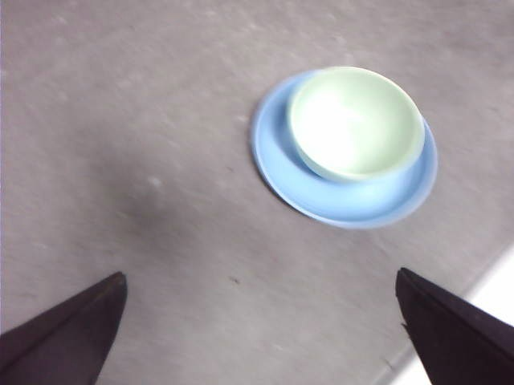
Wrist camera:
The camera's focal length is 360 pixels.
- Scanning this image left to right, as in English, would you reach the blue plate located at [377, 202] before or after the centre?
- After.
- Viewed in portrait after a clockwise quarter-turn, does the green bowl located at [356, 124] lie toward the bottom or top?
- Bottom.
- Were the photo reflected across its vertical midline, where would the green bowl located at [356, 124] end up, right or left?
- Left.
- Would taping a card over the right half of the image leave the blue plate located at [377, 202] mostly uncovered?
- No.
